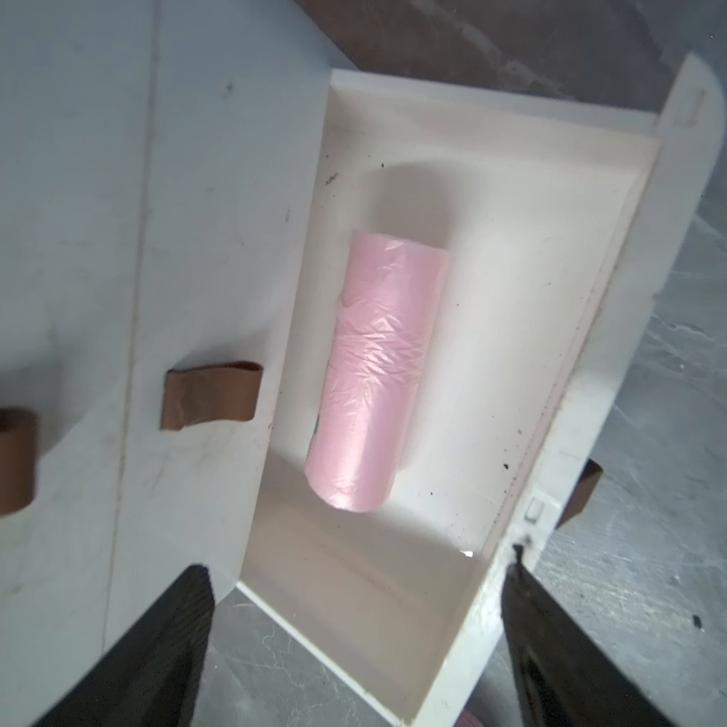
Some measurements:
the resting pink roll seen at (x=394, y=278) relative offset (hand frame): 1 inch to the right / 1 inch up / 5 inches forward
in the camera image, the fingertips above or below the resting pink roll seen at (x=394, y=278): below
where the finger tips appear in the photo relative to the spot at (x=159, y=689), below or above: above
